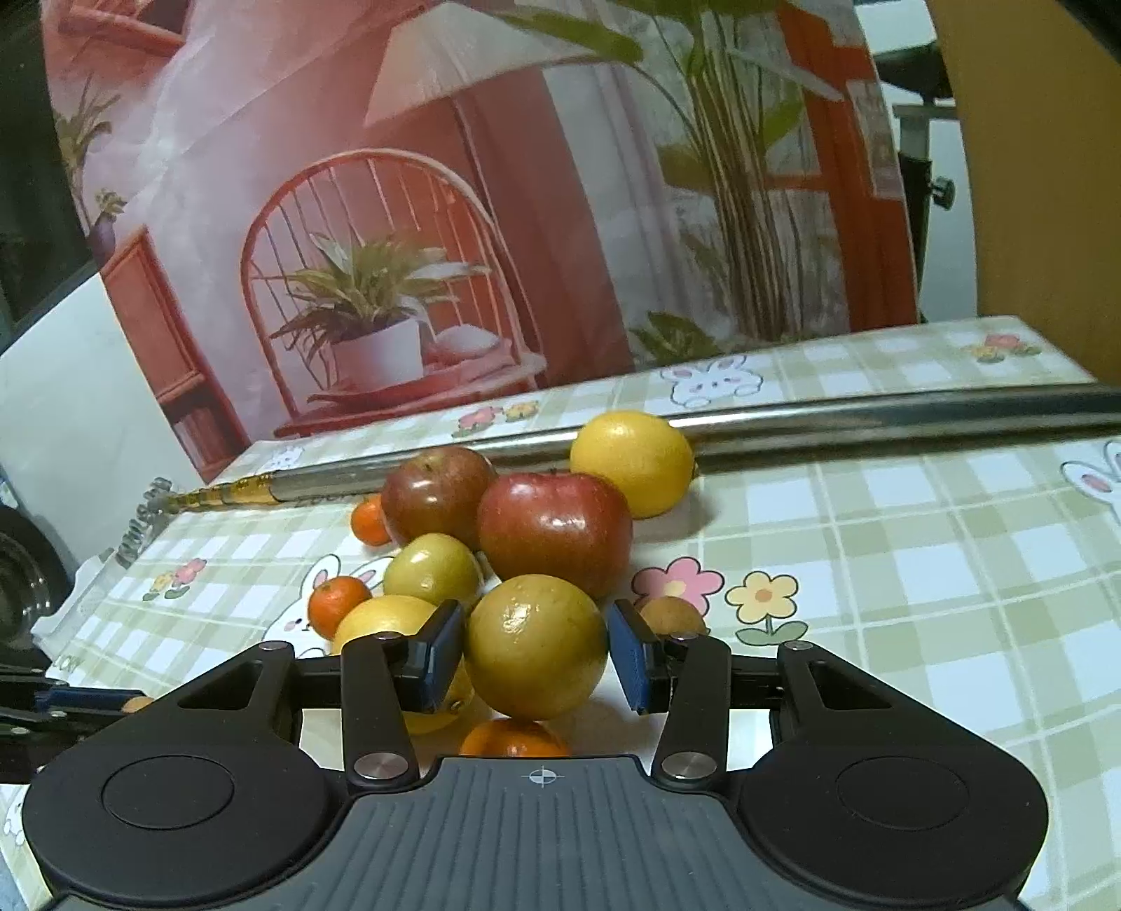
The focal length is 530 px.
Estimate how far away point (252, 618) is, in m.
0.309
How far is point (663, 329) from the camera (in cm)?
61.3
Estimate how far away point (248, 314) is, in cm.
68.3
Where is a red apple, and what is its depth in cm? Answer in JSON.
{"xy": [554, 530], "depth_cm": 20.8}
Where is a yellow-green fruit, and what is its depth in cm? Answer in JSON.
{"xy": [537, 645], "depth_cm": 12.5}
